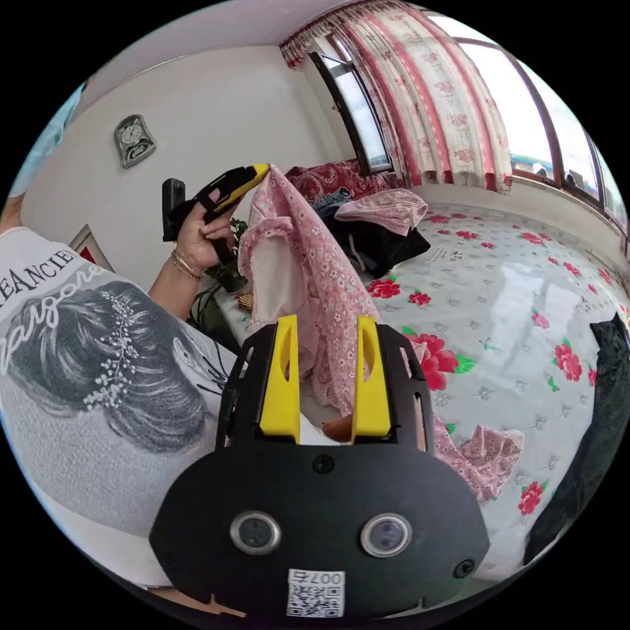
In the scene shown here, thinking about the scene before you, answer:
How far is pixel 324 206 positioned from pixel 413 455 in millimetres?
876

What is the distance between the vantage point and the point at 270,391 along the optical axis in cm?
7.1

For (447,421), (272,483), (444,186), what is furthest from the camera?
(444,186)

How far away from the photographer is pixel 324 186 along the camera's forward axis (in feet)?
3.74

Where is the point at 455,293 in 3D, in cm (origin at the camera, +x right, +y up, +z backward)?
(48.4, 9.3, -51.8)

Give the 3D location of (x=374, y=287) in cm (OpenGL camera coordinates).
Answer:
(23.7, 12.9, -68.9)

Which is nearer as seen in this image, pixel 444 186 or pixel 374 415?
pixel 374 415

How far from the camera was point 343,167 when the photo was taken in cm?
117.3

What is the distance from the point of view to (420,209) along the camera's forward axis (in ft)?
1.75

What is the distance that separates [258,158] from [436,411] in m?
1.85

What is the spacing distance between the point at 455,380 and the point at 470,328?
17.5 centimetres

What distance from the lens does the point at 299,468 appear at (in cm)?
4.3

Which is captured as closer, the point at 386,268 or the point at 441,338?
the point at 441,338

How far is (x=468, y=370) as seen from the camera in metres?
0.32

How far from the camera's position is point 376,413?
2.42 inches

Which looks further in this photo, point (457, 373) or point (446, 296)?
point (446, 296)

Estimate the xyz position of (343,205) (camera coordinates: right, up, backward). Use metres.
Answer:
(0.125, 0.477, -0.677)

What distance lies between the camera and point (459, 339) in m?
0.39

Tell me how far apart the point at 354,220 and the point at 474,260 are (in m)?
0.56

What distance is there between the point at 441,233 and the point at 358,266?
60.4 centimetres

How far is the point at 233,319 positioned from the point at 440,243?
1.14 meters

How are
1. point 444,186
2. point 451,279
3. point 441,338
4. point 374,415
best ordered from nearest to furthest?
1. point 374,415
2. point 441,338
3. point 451,279
4. point 444,186

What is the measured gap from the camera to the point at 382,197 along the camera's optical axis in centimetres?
61.0
